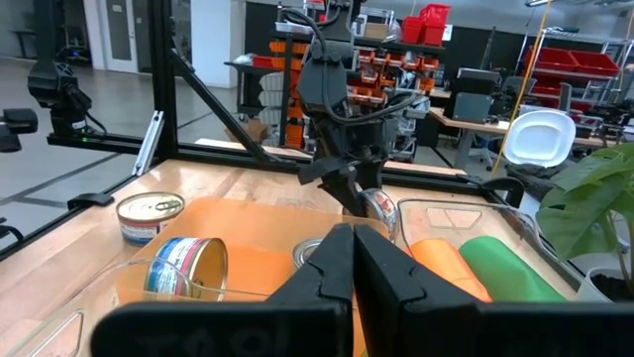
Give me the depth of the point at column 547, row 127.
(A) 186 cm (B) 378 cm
(A)
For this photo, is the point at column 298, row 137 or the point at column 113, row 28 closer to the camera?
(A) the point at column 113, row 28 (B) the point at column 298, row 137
(B)
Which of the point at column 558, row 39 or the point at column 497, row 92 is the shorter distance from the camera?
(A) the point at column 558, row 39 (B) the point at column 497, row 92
(B)
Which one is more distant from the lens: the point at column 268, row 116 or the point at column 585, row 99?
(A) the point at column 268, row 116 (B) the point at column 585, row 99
(B)
